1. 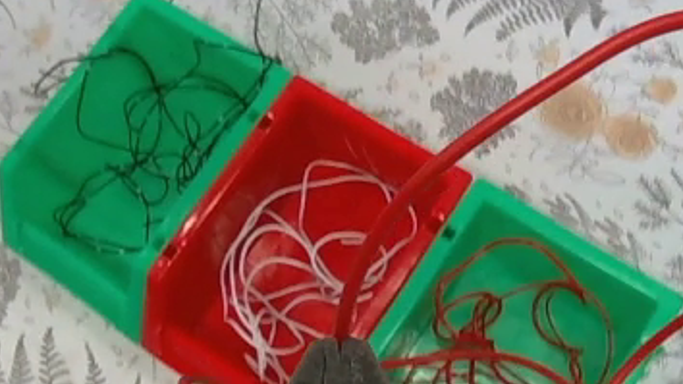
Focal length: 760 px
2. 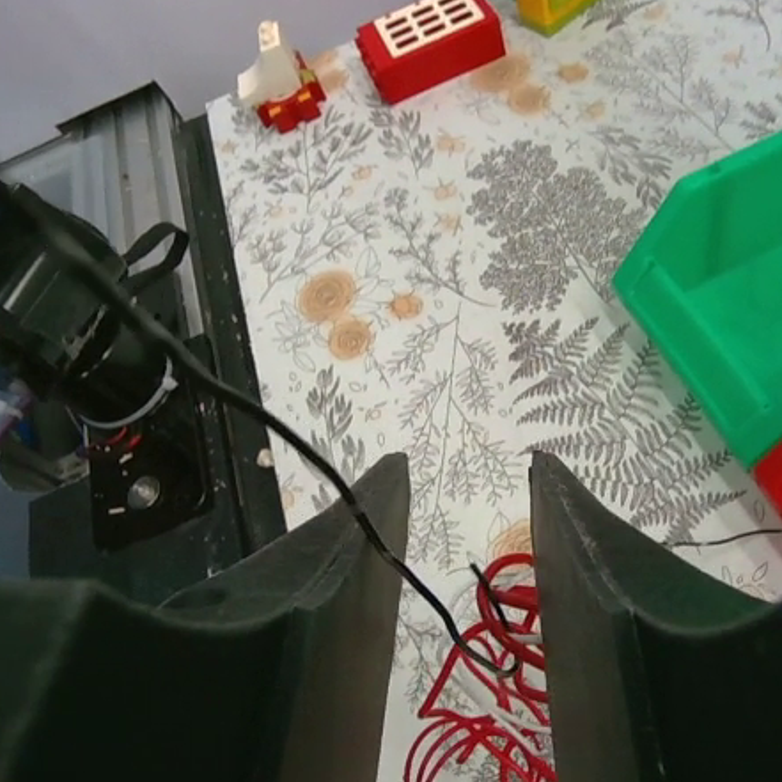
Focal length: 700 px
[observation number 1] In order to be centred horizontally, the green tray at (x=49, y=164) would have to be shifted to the right.
